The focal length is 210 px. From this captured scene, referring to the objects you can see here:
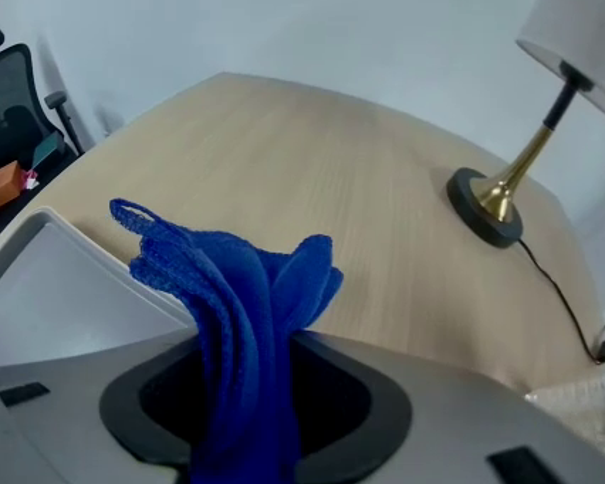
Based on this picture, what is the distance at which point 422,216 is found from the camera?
0.814ft

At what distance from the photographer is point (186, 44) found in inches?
14.79

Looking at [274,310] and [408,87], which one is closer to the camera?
[274,310]

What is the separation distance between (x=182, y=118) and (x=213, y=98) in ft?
0.303

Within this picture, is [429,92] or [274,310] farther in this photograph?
[429,92]

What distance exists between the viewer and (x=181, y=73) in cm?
44.6

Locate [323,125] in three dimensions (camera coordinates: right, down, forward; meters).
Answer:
(0.039, -0.188, 0.322)

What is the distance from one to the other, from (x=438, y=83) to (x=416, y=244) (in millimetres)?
385

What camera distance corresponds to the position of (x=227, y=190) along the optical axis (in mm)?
215

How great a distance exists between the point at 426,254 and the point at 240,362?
0.215 metres

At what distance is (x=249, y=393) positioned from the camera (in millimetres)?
70

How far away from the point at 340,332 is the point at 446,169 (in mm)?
321

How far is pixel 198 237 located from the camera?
9.2 cm

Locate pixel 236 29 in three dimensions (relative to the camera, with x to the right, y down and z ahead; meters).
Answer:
(-0.130, -0.491, 0.340)

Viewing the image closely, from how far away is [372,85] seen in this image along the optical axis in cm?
39.6

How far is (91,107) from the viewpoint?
1.948 feet

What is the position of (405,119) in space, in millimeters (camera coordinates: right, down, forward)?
(225, -248, 398)

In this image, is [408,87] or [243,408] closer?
[243,408]

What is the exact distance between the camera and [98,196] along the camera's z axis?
0.177 meters

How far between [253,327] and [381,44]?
52.1 centimetres

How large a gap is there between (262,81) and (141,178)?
37.0cm

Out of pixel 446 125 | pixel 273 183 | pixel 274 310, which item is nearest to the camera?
pixel 274 310

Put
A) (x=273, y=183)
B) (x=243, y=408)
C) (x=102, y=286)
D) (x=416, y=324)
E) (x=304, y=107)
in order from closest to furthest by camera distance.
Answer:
1. (x=243, y=408)
2. (x=102, y=286)
3. (x=416, y=324)
4. (x=273, y=183)
5. (x=304, y=107)
